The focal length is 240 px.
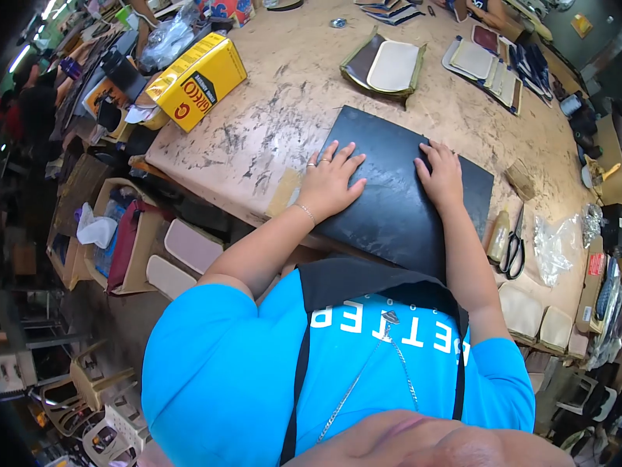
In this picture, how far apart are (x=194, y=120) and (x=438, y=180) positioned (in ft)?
1.939

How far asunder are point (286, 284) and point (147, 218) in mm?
614

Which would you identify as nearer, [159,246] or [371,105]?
[371,105]

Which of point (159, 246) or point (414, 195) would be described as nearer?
point (414, 195)

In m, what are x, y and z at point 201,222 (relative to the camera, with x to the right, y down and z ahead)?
(-0.592, -0.055, 1.196)

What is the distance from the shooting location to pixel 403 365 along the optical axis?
0.202 m

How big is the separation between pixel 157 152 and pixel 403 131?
63.8 cm

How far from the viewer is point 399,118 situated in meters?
0.496

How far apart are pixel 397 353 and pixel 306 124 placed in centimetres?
49.0

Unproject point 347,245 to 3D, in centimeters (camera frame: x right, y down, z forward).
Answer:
(7.1, 2.4, 46.6)

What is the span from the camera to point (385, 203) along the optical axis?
1.507 feet

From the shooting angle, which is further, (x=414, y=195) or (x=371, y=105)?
(x=371, y=105)

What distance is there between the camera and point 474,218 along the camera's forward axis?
43.7 centimetres

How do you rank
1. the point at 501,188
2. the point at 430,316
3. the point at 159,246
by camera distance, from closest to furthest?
the point at 430,316 < the point at 501,188 < the point at 159,246

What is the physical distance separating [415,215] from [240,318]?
0.380 meters

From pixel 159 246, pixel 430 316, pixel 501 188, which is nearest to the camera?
pixel 430 316

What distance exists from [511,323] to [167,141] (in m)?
1.012

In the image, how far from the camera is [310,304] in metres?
0.259

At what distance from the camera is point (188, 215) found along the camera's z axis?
3.911 feet

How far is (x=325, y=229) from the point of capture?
1.525 ft

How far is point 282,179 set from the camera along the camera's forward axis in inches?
19.73

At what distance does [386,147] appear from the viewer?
0.469 metres

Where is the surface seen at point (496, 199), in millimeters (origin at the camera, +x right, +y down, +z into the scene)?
(456, -84, 456)
